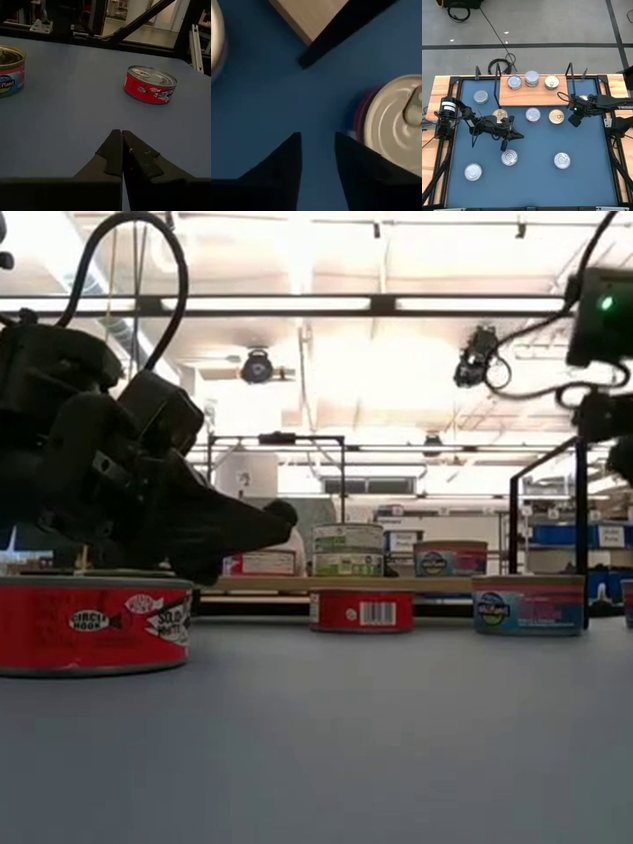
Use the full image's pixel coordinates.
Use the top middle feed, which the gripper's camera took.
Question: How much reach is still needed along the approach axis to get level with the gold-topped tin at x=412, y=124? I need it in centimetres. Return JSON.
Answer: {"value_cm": 3.1}

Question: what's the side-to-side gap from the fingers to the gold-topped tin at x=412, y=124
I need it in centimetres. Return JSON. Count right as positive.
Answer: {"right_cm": 7.4}

